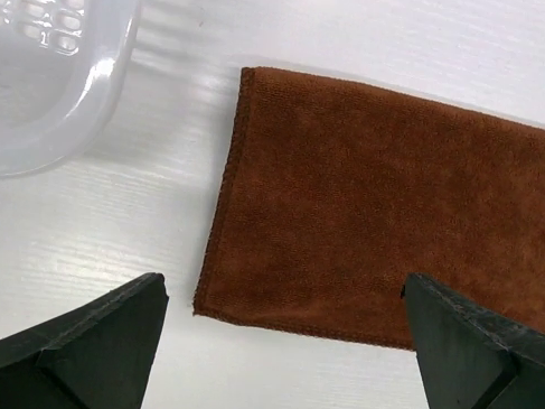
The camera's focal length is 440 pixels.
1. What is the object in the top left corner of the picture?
It is part of a white plastic basket or container with small holes in it.
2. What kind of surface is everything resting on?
A smooth white tabletop
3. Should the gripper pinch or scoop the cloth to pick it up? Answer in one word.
Pinch
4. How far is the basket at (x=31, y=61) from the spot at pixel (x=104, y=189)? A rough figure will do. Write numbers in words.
sixty-nine millimetres
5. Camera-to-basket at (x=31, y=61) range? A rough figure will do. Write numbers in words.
two hundred twenty-two millimetres
